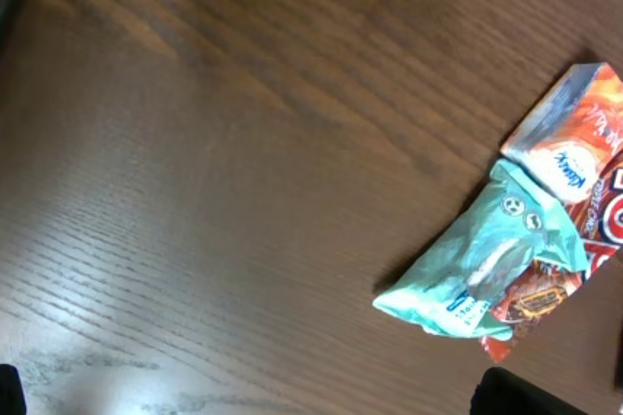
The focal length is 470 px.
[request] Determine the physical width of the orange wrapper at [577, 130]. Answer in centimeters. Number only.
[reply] 7.3
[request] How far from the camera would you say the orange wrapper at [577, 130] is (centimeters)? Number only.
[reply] 27.9
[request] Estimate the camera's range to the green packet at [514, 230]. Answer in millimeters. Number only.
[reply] 281
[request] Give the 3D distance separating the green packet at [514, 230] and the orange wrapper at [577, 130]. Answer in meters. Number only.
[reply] 0.070
